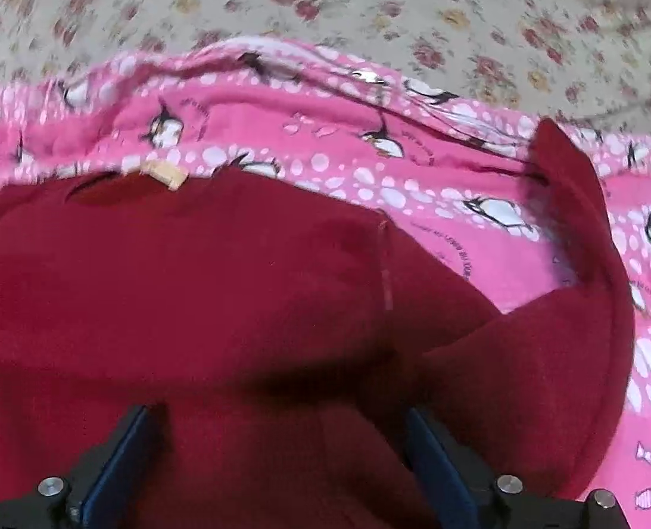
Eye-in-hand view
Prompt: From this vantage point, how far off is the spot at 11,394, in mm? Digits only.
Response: 93

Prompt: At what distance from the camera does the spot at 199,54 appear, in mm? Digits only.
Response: 258

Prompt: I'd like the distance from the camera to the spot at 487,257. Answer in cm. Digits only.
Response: 20.5

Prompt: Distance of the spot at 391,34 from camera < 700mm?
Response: yes

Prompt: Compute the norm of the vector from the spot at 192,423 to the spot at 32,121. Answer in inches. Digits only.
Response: 14.6

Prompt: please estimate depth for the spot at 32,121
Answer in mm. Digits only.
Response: 271

